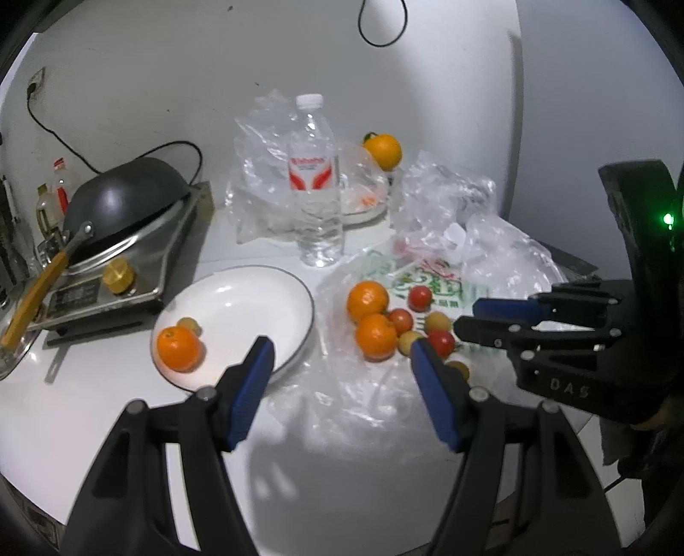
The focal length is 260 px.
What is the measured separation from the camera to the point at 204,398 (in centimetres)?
7.0

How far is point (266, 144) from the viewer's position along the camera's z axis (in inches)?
12.76

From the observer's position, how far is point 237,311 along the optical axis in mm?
283

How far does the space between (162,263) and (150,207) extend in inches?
6.64

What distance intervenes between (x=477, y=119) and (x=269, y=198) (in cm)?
72.4

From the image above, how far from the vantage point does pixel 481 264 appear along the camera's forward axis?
12.37 inches

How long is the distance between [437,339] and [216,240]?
417 mm

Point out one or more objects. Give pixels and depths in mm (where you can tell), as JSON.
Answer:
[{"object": "dark wok", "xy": [124, 201], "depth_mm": 300}, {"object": "water bottle", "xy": [316, 184]}, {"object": "white plate", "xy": [257, 282], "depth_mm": 303}]

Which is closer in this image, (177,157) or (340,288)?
(340,288)

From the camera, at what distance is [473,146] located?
0.69 m

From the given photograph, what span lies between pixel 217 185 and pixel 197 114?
19.6 cm

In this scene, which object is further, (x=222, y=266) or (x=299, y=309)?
(x=222, y=266)

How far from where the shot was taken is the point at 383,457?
155 millimetres

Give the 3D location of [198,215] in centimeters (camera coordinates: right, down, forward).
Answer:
(-35.1, -15.1, 57.2)

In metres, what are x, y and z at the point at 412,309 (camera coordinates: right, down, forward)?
(0.080, 0.036, 0.279)

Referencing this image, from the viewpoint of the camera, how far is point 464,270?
29.6 cm

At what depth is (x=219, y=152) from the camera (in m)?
0.54

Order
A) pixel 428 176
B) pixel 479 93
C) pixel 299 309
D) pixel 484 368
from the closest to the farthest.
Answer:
pixel 484 368, pixel 299 309, pixel 428 176, pixel 479 93
